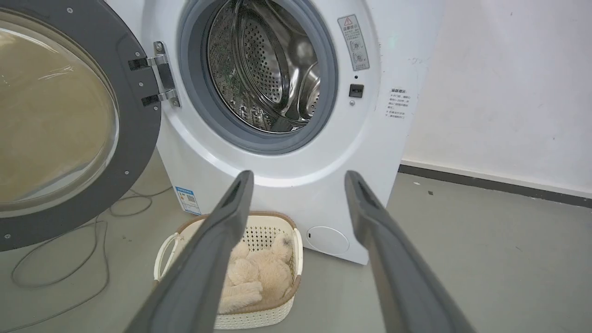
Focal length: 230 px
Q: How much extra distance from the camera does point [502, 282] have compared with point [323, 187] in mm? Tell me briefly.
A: Approximately 85 mm.
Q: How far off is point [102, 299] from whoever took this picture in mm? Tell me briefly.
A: The depth is 565 mm.
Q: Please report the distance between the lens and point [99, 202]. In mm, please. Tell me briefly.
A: I'd estimate 463 mm.
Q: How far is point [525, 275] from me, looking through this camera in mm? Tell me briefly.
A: It's roughly 610 mm from the lens.
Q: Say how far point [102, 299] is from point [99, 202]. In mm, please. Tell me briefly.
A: It's about 305 mm.
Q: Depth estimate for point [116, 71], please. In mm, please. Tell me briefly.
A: It's 412 mm away.
